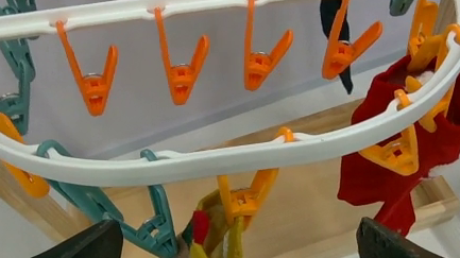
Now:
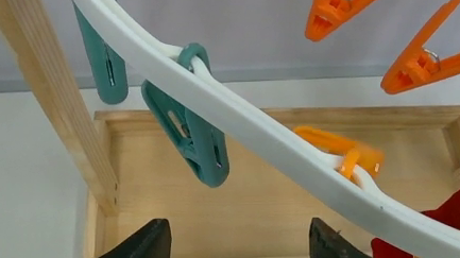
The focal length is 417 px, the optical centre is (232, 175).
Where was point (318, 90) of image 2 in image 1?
[253, 115]
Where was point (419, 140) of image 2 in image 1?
hidden
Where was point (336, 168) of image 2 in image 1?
moved
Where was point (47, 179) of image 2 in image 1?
out of view
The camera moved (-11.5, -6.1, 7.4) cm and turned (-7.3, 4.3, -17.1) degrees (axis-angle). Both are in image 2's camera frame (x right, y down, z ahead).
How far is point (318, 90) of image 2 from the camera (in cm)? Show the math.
Match in image 1: (253, 115)
Lens distortion: small
With the camera's turn undone = (253, 115) rotated by (7.3, -4.3, 17.1) degrees = (247, 65)
Shift in x = 247 - 318 = -71 px
Pixels from centre = 247 - 232 = 15 px
Depth = (focal length × move right - pixels from centre × move ahead) / shift = (417 × (-11.5) - 15 × 7.4) / (-71) = (-4795.5 - 111) / (-71) = -4906.5 / (-71) = 69.1 cm
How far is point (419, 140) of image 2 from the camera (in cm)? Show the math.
Match in image 1: hidden, so can't triangulate
Depth ≈ 65.9 cm
